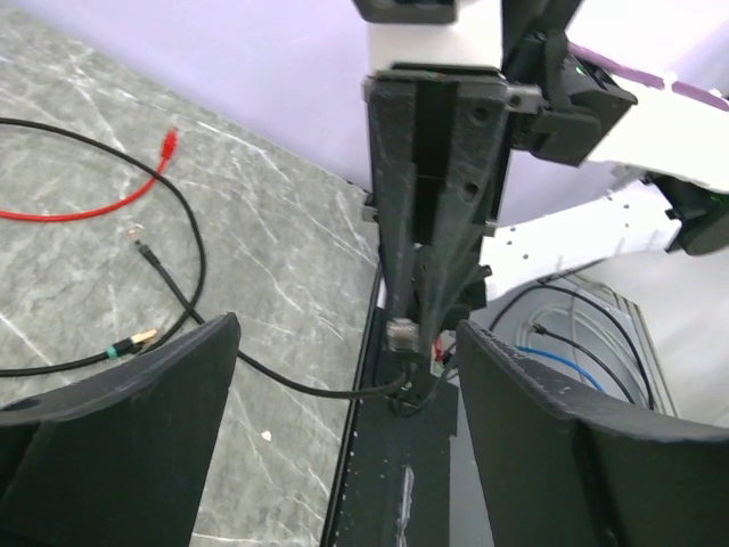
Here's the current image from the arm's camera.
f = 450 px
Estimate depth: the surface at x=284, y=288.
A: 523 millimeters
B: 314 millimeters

A

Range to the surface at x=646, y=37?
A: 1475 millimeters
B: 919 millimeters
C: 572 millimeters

C

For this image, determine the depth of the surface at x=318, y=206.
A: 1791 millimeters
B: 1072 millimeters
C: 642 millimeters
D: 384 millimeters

C

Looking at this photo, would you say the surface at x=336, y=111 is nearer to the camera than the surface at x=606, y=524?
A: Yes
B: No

B

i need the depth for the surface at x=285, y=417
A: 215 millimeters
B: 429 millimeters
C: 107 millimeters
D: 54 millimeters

B

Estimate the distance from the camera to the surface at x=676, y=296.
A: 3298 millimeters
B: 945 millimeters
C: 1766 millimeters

B

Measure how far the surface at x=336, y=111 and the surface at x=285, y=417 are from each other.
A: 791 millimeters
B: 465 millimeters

B

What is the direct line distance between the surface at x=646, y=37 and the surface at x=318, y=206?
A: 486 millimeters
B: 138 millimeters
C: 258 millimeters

A

